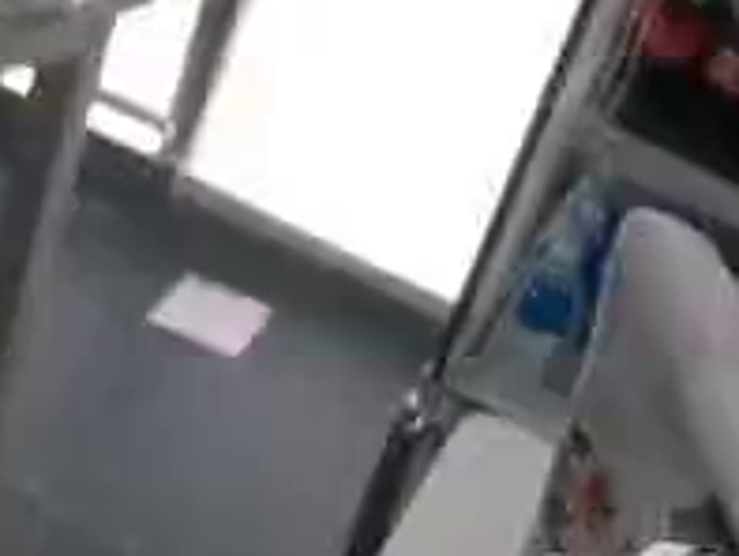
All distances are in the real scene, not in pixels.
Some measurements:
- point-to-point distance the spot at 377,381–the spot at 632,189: 0.65 m.
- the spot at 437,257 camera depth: 2.17 m.
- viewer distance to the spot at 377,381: 2.09 m.
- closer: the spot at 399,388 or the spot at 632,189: The spot at 632,189.
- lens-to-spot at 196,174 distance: 2.28 m.
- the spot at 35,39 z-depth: 0.95 m.
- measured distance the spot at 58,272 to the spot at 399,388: 0.56 m.
